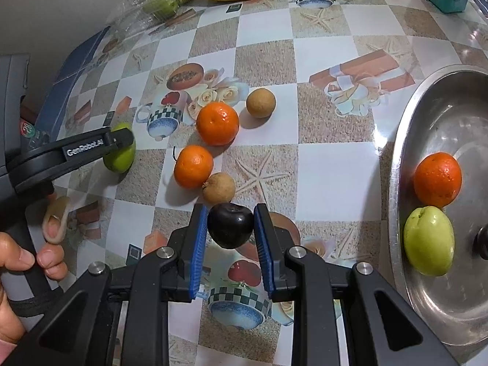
**Knock the orange at [217, 123] into the green fruit at [117, 161]: which way does the green fruit at [117, 161] go on camera, left or right?
A. left B. right**
A

**If x increases rightward in the image, is the image x of the green fruit at [117, 161] minus the image x of the orange at [217, 123] positive or negative?
A. positive B. negative**
B

